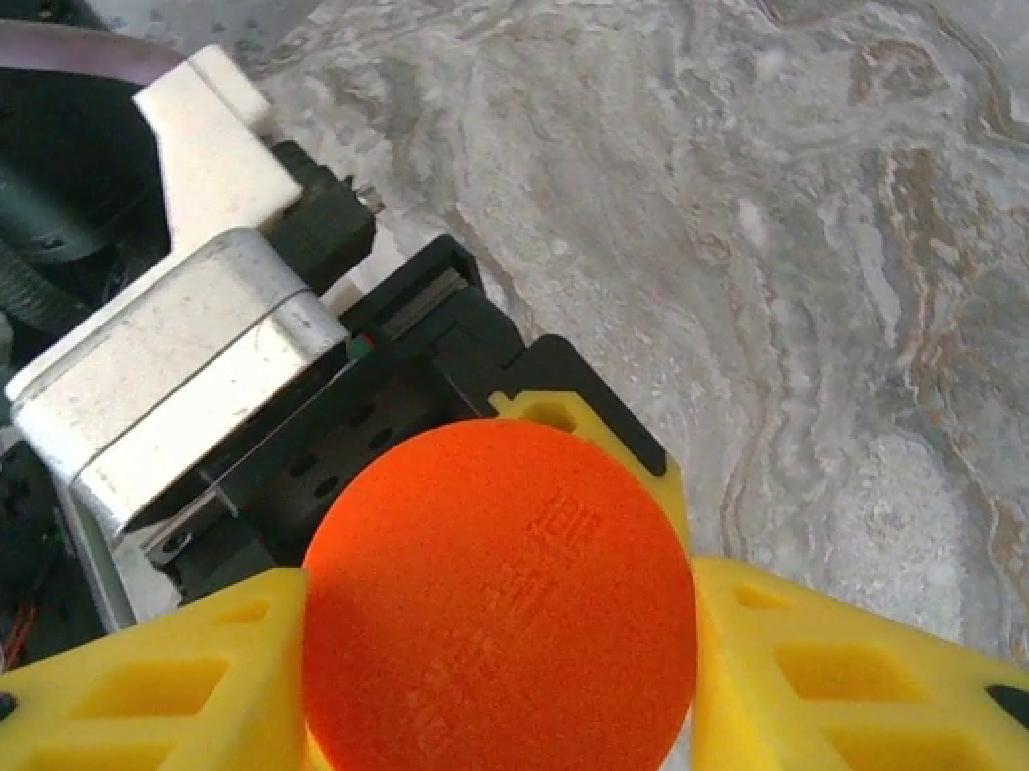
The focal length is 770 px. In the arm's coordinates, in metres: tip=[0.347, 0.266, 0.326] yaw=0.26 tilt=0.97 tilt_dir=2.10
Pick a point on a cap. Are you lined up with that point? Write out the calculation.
Cap: pixel (496, 600)
Going straight down, the gripper lands at: (497, 606)
Error right in the picture ≈ 0.002 m
Error up in the picture ≈ -0.001 m
Picture right, in the arm's axes = (cos(yaw), sin(yaw)) = (cos(0.26), sin(0.26)) = (0.966, 0.257)
Picture up, in the arm's axes = (-sin(yaw), cos(yaw)) = (-0.257, 0.966)
Move = error right × picture right + error up × picture up = 0.002 × (0.966, 0.257) + (-0.001) × (-0.257, 0.966) = (0.002, 0.000) m
Target = tip + move = (0.347, 0.266) + (0.002, 0.000) = (0.349, 0.266) m
Length of the move = √(0.002² + 0.000²) = 0.002 m
Lined up (within 0.02 m)? 0.002 < 0.02, so yes
